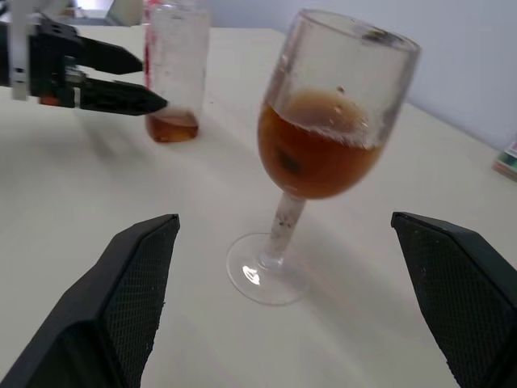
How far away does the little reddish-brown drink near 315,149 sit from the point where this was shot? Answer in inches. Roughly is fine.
6 inches, roughly.
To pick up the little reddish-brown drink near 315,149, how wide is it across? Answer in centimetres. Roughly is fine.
6 centimetres wide.
